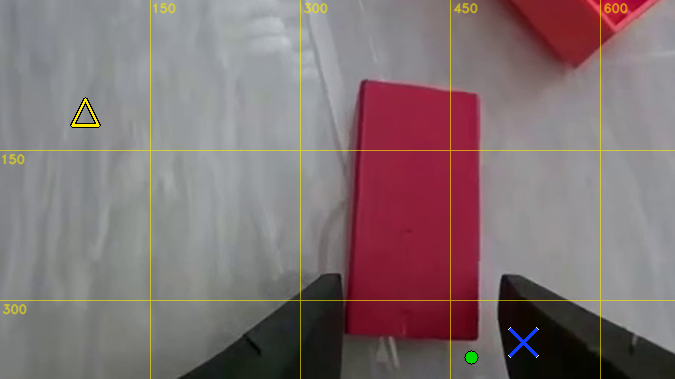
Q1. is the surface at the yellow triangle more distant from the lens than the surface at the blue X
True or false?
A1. true

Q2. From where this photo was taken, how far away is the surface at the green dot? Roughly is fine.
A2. 12 cm

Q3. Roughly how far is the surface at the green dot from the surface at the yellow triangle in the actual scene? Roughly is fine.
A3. 12 cm

